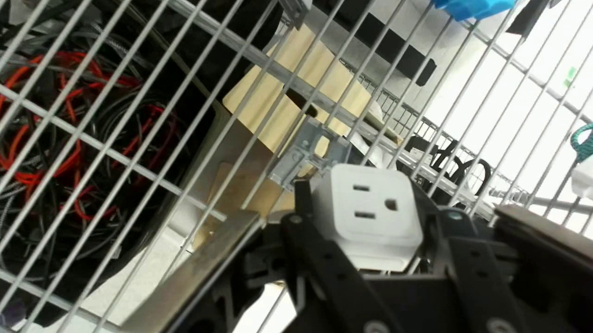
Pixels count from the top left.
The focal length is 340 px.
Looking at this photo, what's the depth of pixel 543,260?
10.4 cm.
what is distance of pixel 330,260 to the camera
9.3 cm.
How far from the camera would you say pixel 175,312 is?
8.0 cm.
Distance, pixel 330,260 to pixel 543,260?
6.7 cm.
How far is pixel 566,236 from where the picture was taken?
11.4 cm.
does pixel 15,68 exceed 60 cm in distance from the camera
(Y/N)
N.
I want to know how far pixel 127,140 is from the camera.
38.5 cm.
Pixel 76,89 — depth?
35.2 cm.
